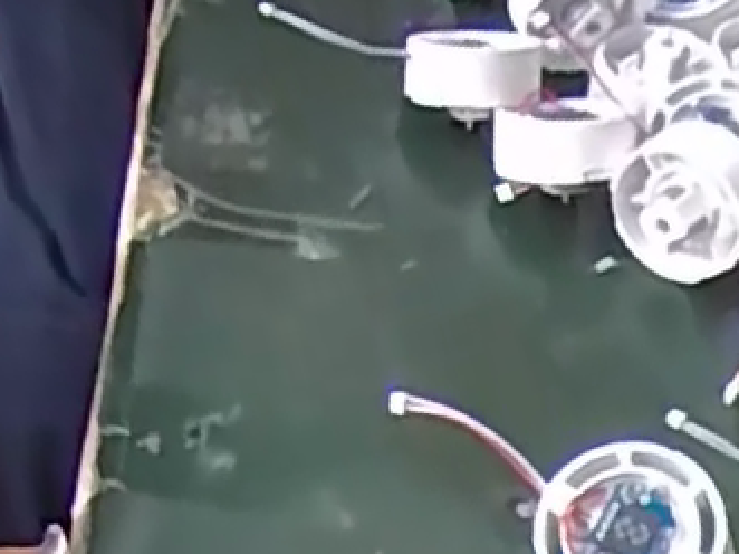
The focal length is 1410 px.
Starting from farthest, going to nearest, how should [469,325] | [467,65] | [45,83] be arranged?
[45,83]
[467,65]
[469,325]

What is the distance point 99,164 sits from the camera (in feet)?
3.060

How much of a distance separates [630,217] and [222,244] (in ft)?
0.513

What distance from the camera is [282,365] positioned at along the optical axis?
0.485 metres

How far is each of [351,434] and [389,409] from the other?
1.5 cm

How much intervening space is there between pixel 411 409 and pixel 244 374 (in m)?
0.063

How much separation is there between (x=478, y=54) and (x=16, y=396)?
563mm

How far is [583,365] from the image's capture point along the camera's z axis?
51.3 cm

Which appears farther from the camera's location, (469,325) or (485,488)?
(469,325)

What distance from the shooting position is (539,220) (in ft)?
1.838

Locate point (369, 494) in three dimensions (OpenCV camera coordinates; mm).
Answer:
(0, 69, 444)

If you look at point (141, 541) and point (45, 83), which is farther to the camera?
point (45, 83)

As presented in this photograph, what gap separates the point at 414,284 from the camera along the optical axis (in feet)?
1.722

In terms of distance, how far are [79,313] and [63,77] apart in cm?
17.4

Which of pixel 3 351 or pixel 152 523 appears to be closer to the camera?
pixel 152 523

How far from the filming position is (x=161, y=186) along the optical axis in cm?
53.6

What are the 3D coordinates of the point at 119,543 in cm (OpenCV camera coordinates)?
(-7.4, 7.9, 41.4)

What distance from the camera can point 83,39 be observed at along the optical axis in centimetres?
89.8

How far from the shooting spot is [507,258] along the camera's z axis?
1.819ft

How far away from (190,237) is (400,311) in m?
0.082

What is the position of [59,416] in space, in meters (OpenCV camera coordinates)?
(-0.223, 0.100, 1.008)

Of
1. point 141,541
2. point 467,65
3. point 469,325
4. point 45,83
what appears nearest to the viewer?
point 141,541

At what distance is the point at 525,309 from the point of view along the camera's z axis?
53.3cm
